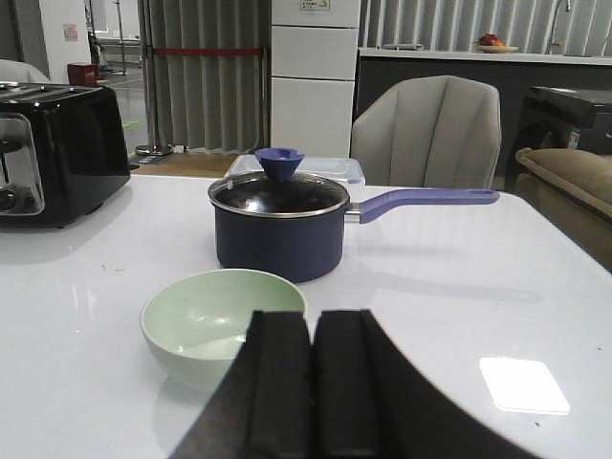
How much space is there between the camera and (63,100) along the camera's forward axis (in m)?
0.646

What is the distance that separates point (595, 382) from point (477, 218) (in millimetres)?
397

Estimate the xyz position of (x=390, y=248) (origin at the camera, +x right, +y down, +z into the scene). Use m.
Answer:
(0.123, 0.042, 0.659)

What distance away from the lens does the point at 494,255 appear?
649 mm

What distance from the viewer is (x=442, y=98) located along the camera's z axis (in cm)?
157.1

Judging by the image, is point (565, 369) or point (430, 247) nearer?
point (565, 369)

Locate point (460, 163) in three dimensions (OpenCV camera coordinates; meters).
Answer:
(0.504, -0.177, 1.511)

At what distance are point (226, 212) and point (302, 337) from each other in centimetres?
43.7

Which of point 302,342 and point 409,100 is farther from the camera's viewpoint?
point 409,100

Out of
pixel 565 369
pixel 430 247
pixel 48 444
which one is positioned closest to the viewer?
pixel 48 444

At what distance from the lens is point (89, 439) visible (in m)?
0.335

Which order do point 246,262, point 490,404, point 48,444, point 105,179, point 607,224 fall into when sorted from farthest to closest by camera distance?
point 607,224
point 105,179
point 246,262
point 490,404
point 48,444

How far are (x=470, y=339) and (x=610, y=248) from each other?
3.130ft

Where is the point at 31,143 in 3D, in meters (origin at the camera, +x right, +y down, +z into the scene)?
(-0.349, -0.096, 0.610)

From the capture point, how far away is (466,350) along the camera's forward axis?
0.448m

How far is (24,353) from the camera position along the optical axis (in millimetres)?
420

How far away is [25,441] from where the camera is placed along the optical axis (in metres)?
0.331

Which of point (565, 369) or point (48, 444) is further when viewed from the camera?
point (565, 369)

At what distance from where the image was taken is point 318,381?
0.092 m

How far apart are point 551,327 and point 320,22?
2.962m

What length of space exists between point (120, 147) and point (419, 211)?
52.2cm

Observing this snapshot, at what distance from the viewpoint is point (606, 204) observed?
1226 millimetres
